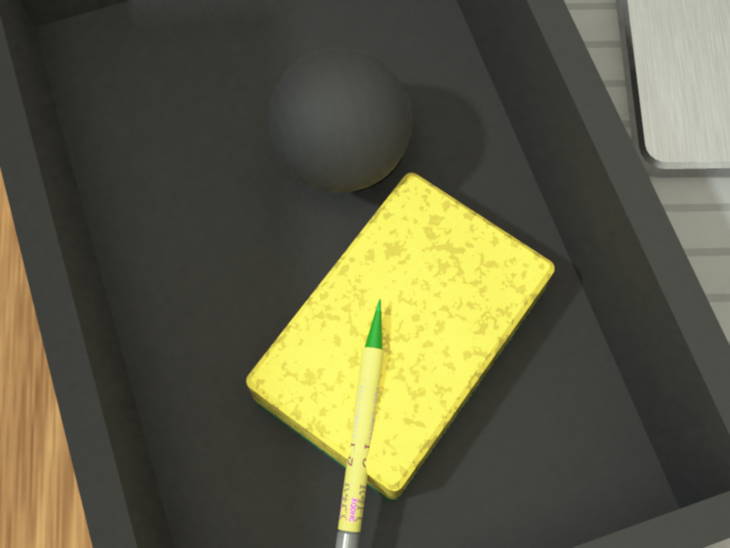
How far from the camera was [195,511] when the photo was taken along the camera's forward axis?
37.2 centimetres

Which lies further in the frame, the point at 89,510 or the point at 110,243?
the point at 110,243

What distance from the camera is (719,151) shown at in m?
0.411

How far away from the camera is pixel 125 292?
40.0 cm

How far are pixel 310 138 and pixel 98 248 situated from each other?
0.108 meters

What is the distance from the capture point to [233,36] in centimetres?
44.0

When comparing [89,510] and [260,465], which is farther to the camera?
[260,465]

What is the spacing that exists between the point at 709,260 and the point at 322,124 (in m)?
0.167

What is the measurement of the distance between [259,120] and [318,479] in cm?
14.9

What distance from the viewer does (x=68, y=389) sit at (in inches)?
12.34

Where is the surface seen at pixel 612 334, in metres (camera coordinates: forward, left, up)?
(0.384, -0.092, -0.022)

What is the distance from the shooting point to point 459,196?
1.358 feet

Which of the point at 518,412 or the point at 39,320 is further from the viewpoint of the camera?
the point at 518,412

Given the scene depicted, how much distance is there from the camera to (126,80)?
1.420ft

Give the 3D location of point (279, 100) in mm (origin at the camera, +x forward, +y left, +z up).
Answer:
(360, 30, 60)

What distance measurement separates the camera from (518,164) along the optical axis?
419 mm

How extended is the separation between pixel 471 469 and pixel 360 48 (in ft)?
0.598
